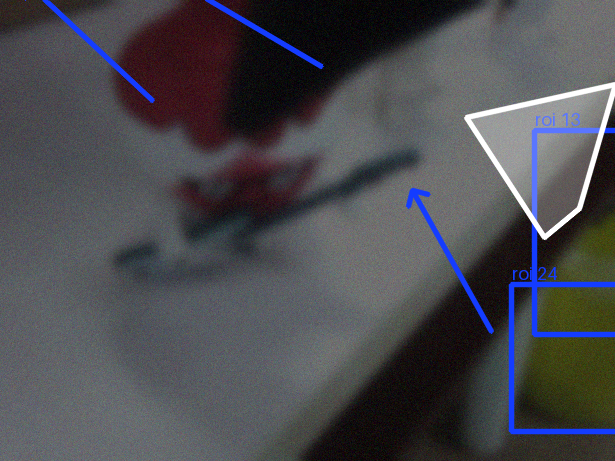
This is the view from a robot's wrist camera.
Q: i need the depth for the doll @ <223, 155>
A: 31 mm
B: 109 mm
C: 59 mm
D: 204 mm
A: D
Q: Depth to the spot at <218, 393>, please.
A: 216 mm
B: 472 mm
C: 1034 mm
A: A
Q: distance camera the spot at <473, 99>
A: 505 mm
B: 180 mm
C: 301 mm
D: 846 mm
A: C
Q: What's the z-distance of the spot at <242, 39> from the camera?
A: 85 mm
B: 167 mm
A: B
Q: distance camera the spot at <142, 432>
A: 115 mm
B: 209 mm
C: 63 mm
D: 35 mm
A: B
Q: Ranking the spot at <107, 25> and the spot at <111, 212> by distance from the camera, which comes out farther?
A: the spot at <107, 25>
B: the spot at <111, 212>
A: A
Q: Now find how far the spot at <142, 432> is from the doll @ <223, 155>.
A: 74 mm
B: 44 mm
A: A
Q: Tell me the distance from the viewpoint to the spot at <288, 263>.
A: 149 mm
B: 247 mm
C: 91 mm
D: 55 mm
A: B
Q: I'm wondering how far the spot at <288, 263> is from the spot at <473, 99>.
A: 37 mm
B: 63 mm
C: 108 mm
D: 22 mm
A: C
